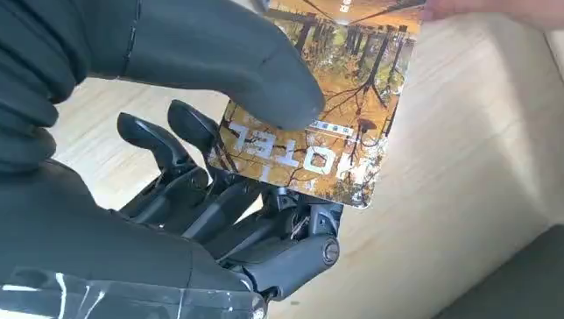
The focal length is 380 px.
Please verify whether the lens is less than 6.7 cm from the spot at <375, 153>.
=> no
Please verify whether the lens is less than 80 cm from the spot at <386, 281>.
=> yes
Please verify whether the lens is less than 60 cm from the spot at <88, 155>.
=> yes
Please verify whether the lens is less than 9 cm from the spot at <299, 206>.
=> no
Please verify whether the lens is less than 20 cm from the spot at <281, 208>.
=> yes
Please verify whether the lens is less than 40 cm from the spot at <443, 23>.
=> yes
